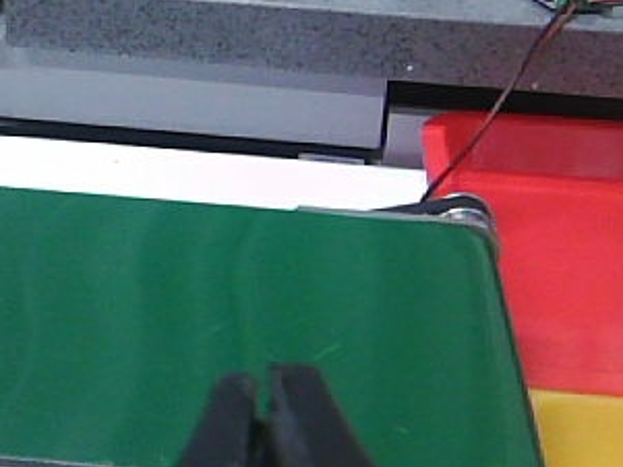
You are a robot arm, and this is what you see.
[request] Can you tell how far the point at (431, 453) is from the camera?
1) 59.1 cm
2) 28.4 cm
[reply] 2)
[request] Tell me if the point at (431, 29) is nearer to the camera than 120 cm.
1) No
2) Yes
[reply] 2)
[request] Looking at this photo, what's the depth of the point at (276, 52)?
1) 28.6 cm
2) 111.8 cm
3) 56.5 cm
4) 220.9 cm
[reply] 3)
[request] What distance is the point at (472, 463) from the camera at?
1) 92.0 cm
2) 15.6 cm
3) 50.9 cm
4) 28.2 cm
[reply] 4)
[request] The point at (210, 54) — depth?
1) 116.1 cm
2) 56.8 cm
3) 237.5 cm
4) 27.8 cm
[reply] 2)
